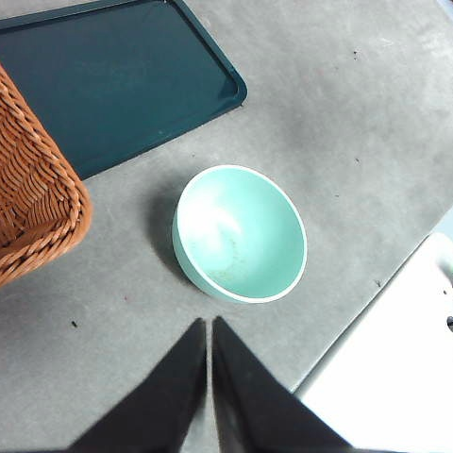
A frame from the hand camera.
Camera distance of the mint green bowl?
The mint green bowl sits about 0.413m away.
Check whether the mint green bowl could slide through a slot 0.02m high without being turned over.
no
